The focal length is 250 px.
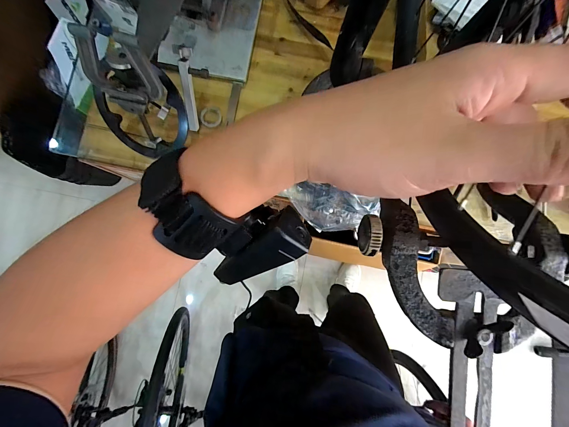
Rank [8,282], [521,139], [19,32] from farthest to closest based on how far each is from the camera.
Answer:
[19,32] → [8,282] → [521,139]

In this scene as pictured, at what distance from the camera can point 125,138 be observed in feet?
1.696

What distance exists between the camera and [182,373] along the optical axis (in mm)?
1199

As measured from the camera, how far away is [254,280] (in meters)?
1.393

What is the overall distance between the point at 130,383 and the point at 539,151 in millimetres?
1613

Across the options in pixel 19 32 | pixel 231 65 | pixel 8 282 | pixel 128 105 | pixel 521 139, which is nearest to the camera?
pixel 521 139

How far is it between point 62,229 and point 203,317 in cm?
124.0

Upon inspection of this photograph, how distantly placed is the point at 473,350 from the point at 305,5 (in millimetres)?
694

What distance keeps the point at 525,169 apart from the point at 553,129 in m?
0.015

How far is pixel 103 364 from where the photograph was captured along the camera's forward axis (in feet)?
3.774

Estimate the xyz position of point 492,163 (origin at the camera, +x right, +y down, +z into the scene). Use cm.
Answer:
(7.1, -1.7, 8.7)

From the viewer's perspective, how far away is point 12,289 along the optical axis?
15.5 centimetres

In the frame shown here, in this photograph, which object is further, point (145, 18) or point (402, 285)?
point (145, 18)

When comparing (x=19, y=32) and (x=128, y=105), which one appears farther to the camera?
(x=19, y=32)

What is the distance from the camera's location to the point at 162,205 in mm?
117

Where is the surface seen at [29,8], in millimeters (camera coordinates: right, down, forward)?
(-1055, -847, 1050)

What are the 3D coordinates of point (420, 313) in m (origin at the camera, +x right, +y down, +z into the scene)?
(0.089, 0.065, 0.166)

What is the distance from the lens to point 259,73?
1.841 ft

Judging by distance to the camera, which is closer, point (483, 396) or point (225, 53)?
point (483, 396)

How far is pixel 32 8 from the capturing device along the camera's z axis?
1057mm

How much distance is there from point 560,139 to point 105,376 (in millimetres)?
1618

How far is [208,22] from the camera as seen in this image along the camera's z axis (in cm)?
54.8

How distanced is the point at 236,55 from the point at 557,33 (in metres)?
0.640
